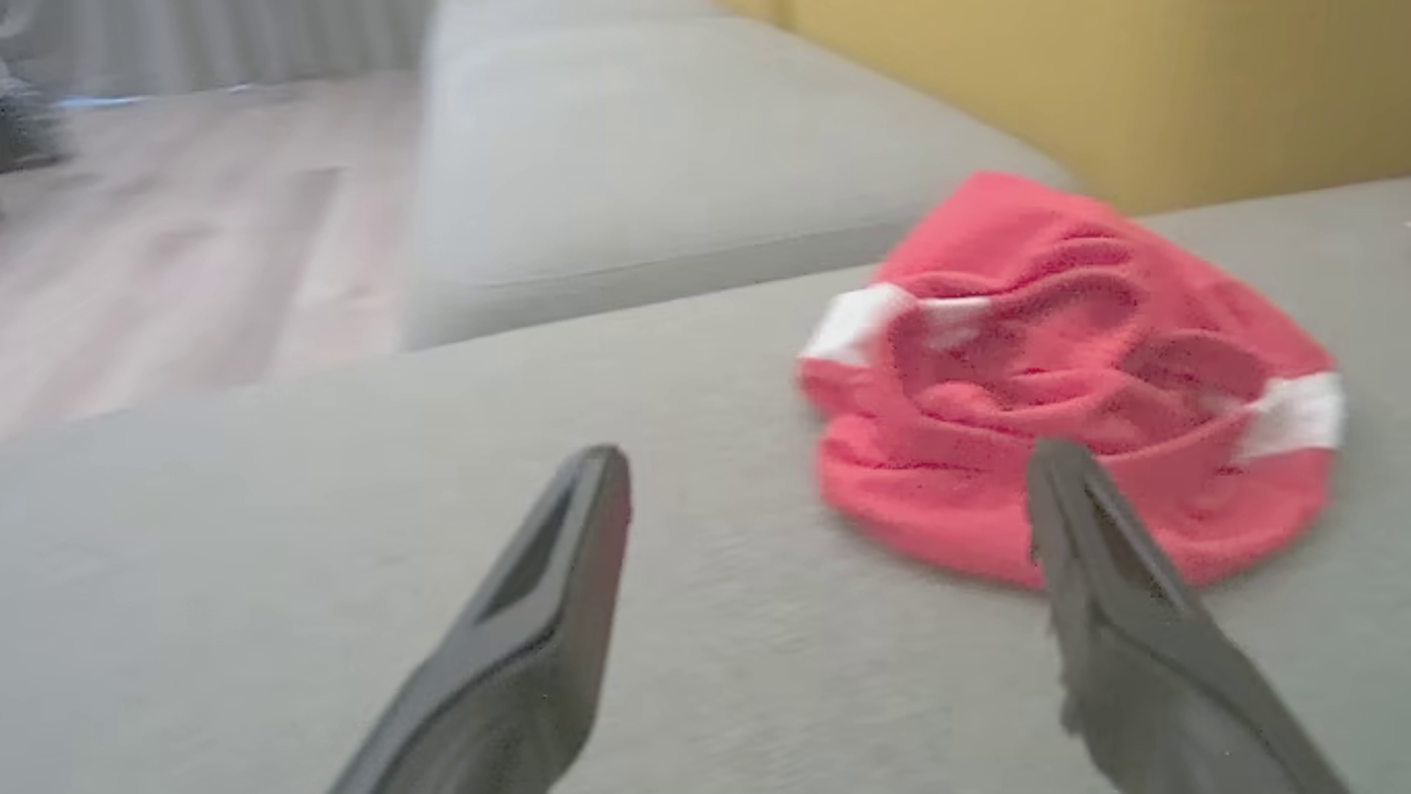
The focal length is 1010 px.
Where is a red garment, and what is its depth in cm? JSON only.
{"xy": [1044, 325], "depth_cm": 36.2}
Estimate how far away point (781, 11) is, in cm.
180.4
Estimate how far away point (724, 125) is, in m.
0.939
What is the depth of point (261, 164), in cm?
246.6
